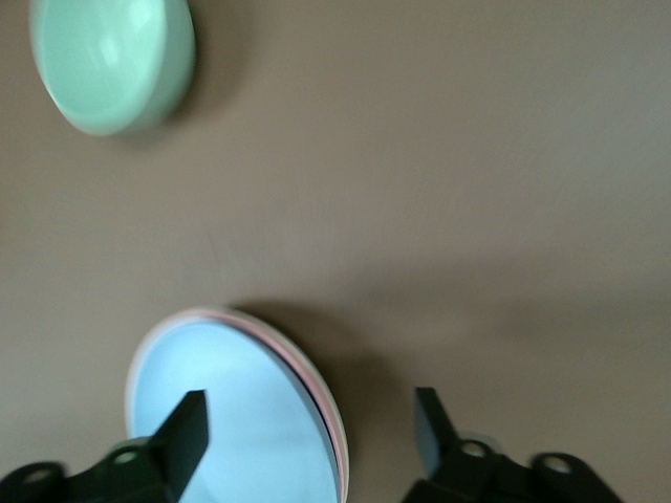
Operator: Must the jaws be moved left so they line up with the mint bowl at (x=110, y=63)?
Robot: Yes
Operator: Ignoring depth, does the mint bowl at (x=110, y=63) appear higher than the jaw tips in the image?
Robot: Yes.
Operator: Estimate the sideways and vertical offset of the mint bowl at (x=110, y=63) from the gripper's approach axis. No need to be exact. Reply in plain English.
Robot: The alignment correction needed for the mint bowl at (x=110, y=63) in the gripper's own frame is 18 centimeters left and 20 centimeters up.
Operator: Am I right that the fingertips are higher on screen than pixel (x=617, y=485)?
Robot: Yes.
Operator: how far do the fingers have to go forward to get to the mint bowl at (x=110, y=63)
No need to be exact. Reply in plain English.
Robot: The gripper's remaining advance to be level with the mint bowl at (x=110, y=63) is 19 centimeters.
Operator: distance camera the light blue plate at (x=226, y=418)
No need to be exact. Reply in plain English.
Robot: The range from the camera to the light blue plate at (x=226, y=418) is 28 centimeters.
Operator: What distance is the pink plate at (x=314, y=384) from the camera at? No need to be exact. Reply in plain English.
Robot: Along the camera's viewing axis, the pink plate at (x=314, y=384) is 26 centimeters out.
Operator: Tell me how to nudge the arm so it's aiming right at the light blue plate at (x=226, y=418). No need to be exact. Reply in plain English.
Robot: Aligning the claw with the light blue plate at (x=226, y=418) in the gripper's frame takes 7 centimeters left and 7 centimeters down.
